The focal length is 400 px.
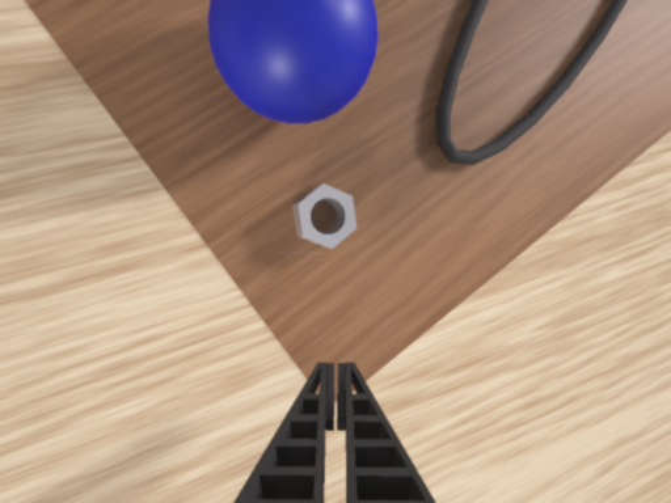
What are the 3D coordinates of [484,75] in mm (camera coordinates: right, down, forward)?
(60, -71, 160)

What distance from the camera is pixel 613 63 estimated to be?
0.588 feet

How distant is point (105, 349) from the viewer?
0.128 meters

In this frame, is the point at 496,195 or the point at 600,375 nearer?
the point at 496,195

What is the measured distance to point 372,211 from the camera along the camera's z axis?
0.151 meters

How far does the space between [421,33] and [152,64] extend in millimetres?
96

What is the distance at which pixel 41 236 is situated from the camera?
120 mm

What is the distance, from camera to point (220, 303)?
0.137 m

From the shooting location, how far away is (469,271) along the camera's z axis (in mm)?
166

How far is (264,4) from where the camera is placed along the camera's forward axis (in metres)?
0.092

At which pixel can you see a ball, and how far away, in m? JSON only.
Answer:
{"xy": [294, 54], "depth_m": 0.095}

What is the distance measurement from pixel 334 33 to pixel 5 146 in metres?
0.100

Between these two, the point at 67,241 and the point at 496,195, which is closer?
the point at 67,241

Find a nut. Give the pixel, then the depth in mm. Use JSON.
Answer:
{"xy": [341, 210], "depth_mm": 140}

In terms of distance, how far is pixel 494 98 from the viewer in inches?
6.40

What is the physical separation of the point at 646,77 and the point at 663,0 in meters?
0.036

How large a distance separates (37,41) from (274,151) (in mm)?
74

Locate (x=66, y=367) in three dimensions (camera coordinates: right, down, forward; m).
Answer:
(-0.084, 0.036, 0.125)

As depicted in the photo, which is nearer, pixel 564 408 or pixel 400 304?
pixel 400 304
